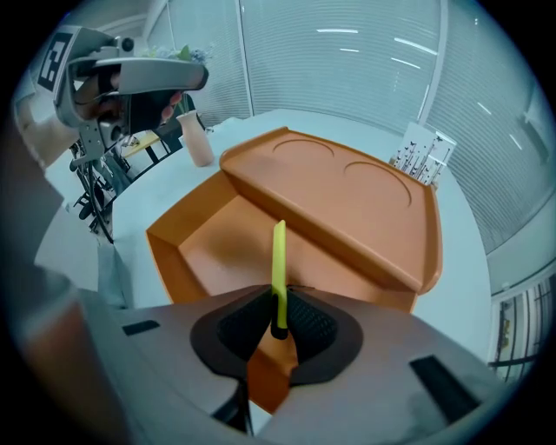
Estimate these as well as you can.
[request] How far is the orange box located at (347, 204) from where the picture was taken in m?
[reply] About 0.109 meters.
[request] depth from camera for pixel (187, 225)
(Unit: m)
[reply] About 0.161 meters from the camera.
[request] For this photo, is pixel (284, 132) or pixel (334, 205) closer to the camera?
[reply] The nearer one is pixel (334, 205).
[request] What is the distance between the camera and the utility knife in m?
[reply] 0.117 meters.
